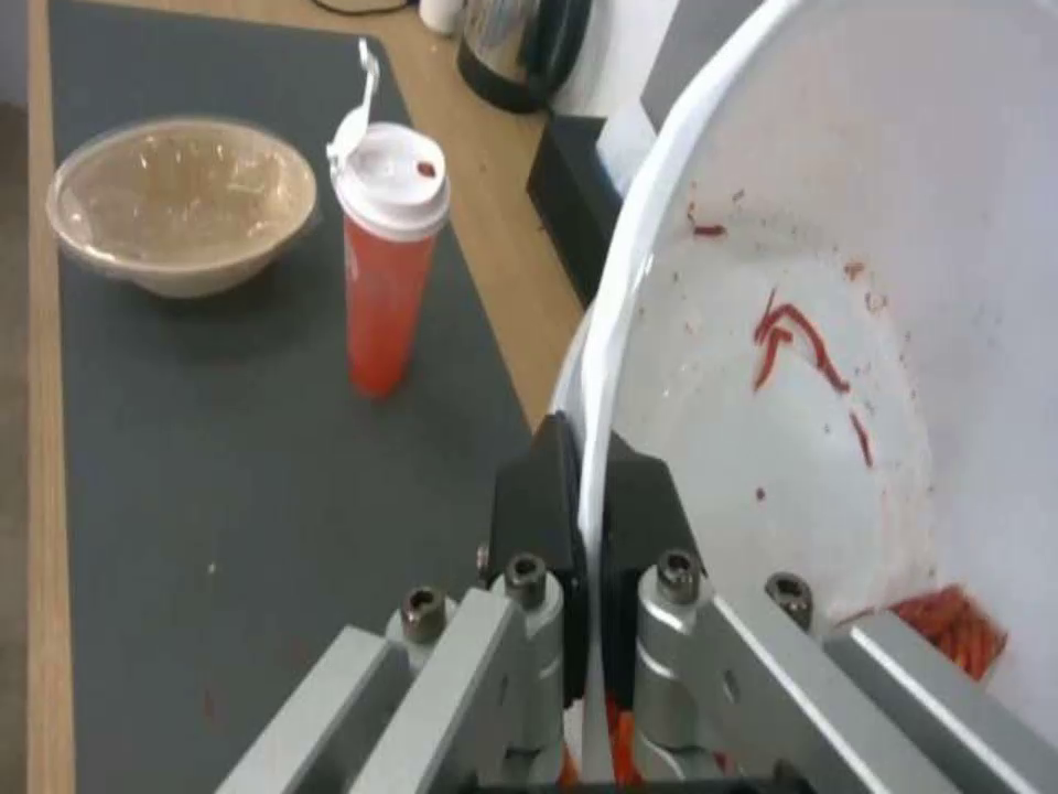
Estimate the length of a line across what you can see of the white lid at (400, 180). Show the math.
True span ≈ 8.5 cm
Edges: (362, 226), (434, 141)
Span in pixels = sqrt((434 - 362)^2 + (226 - 141)^2) = 111 px
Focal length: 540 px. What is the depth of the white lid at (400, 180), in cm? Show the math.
Depth = focal length * true span / span in pixels = 540 * 8.5 / 111 = 41.4 cm
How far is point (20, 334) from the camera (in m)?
1.210
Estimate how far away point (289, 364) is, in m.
0.523
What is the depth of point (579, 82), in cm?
86.5
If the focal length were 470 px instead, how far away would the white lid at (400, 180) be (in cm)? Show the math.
Depth = focal length * true span / span in pixels = 470 * 8.5 / 111 = 36.0 cm
